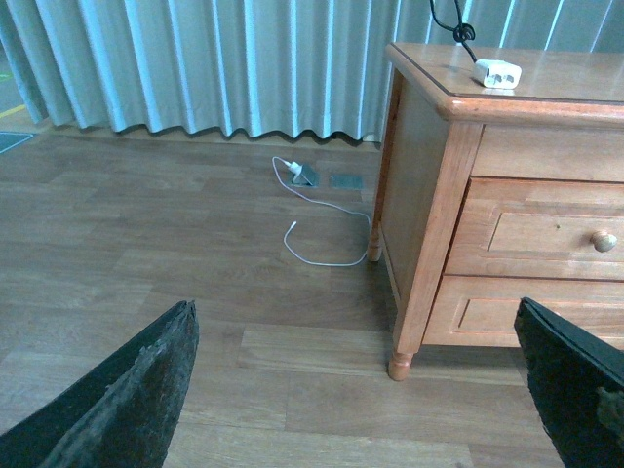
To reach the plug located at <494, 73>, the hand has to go right.
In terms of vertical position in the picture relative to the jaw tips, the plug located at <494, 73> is further up.
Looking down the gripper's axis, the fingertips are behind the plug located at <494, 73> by 38.2 cm.
